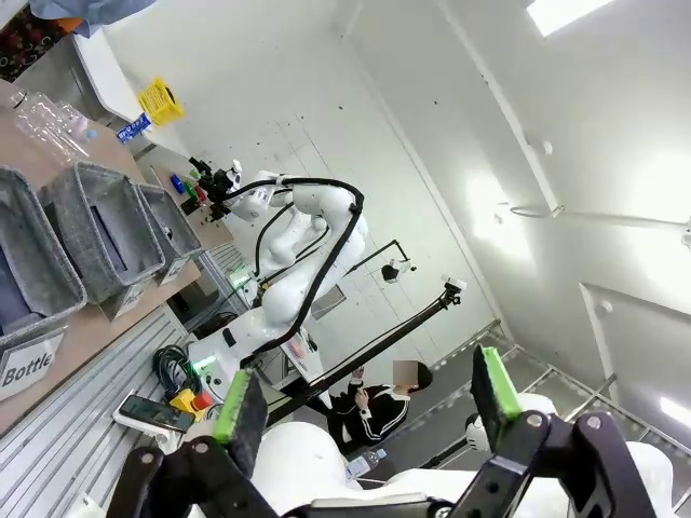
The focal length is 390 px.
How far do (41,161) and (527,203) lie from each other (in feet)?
8.396

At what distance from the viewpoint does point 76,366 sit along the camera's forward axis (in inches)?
16.98

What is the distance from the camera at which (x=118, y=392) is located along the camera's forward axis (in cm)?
67.5

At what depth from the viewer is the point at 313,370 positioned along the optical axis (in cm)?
240.7

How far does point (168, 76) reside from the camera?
2638 millimetres

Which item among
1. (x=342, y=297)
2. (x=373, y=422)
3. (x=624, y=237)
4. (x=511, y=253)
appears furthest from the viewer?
(x=342, y=297)

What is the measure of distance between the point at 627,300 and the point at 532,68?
4.714 feet

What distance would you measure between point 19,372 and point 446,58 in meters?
2.591

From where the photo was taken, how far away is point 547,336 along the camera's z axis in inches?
121.30

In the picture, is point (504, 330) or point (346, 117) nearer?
point (346, 117)

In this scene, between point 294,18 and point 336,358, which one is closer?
point 294,18

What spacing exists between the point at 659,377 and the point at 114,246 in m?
2.827

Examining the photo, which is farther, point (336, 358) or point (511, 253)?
point (336, 358)

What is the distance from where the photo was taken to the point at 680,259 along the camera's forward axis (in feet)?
4.251

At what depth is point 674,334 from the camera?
5.178 feet

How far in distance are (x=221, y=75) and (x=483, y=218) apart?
8.622ft

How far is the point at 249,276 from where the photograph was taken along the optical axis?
2.183 meters

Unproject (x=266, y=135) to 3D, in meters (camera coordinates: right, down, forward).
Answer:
(-0.730, -1.182, 3.385)

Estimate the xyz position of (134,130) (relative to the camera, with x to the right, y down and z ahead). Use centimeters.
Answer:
(-69.0, -43.9, 109.1)

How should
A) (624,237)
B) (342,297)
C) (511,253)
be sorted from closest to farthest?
(624,237) < (511,253) < (342,297)

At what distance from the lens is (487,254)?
341.9 cm

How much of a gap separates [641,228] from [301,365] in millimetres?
1990

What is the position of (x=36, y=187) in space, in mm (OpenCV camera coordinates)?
(-552, -138, 528)
